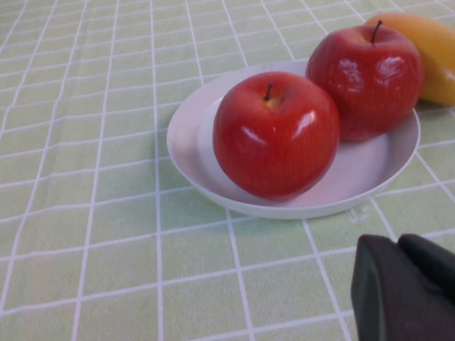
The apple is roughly 78 mm across.
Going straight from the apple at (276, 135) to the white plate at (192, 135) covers 126 mm.
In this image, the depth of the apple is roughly 243 mm.
